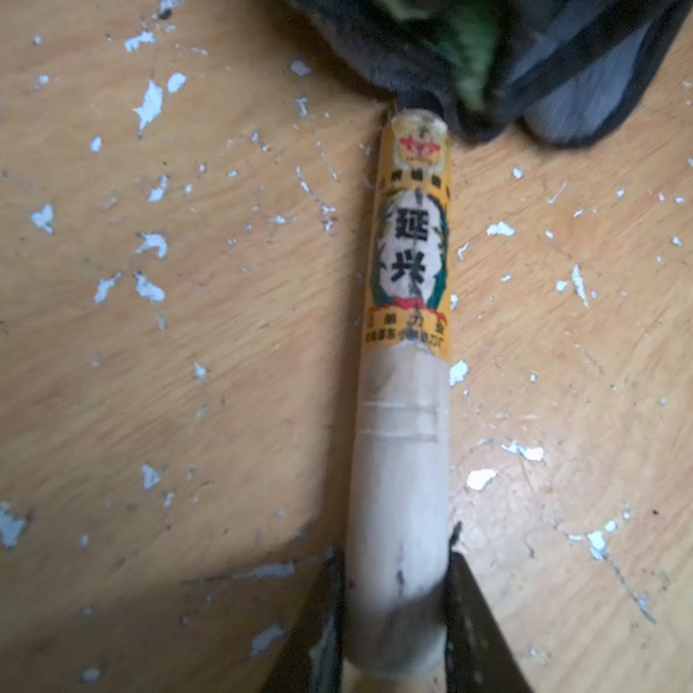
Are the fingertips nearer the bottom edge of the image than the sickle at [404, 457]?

Yes.

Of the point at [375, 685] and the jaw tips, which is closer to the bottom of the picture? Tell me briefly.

The point at [375, 685] is nearer the bottom of the picture than the jaw tips.

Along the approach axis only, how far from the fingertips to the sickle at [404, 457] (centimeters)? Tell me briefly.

The axial distance from the jaws to the sickle at [404, 457] is 0.6cm.

